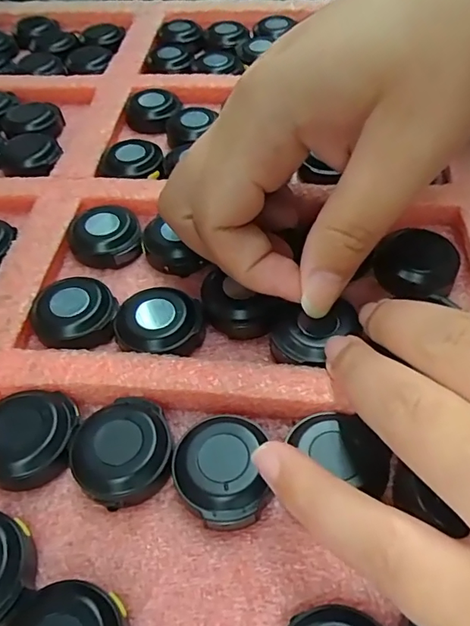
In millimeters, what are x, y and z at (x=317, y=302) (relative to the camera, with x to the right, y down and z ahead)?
(26, -3, 163)

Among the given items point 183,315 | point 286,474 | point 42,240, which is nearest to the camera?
point 286,474

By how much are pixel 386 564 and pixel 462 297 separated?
0.116 m

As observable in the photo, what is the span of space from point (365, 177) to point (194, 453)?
0.093m

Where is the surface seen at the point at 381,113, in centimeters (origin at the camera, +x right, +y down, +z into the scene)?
(4.0, -5.4, 13.7)

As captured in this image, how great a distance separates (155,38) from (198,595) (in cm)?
31.1

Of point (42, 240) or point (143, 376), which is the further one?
point (42, 240)

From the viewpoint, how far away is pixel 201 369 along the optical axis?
16.2cm

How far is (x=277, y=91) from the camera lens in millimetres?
138

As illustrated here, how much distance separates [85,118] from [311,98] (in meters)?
0.172

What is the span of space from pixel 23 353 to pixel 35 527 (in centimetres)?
5.6

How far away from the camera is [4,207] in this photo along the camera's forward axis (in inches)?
9.13

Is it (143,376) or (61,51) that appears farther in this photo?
(61,51)

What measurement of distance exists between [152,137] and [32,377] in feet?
0.510

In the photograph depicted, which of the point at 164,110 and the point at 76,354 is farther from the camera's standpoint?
the point at 164,110

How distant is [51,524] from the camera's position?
14.4cm

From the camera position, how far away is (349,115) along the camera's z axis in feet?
0.456

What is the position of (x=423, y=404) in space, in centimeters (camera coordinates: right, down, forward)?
(4.1, 2.0, 11.1)

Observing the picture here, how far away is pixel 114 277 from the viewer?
0.674 feet

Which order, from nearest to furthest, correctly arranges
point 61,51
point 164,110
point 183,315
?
point 183,315
point 164,110
point 61,51

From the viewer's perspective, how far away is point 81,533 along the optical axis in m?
0.141

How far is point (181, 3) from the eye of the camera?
342mm

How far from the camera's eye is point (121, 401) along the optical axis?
15.8 centimetres
